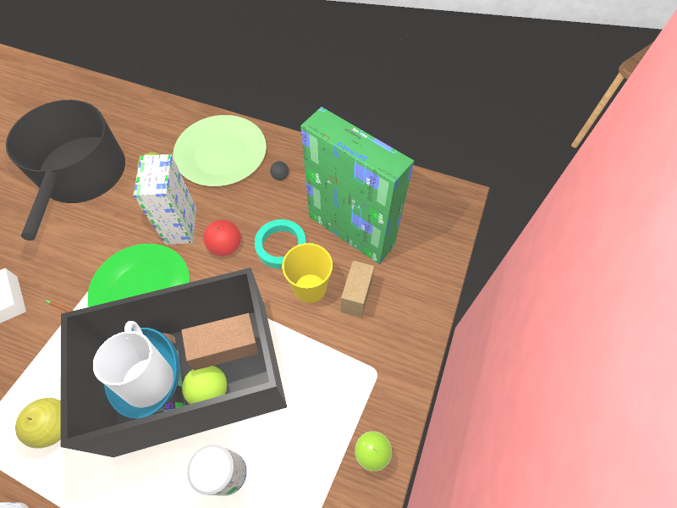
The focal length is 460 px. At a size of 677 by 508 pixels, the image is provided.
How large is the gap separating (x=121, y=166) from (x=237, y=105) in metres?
1.428

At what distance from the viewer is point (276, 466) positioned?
76.8cm

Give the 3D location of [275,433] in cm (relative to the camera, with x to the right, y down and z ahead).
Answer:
(-10.9, 31.0, 79.3)

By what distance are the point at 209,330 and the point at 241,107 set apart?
1.860 metres

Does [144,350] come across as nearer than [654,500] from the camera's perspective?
No

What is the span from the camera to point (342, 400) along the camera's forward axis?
819 mm

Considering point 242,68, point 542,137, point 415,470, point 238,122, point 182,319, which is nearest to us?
point 182,319

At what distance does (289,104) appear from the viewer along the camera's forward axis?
2.365 m

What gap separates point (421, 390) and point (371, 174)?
399 millimetres

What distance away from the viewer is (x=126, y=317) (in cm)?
76.5

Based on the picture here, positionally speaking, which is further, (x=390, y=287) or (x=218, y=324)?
(x=390, y=287)

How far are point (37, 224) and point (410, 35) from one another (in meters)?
2.368

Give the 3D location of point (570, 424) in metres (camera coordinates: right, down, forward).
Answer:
(0.270, 0.198, 0.531)

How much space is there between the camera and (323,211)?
93.7cm

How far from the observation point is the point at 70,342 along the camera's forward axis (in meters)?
0.704

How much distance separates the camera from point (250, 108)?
7.708ft

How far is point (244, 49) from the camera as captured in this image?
256.5cm
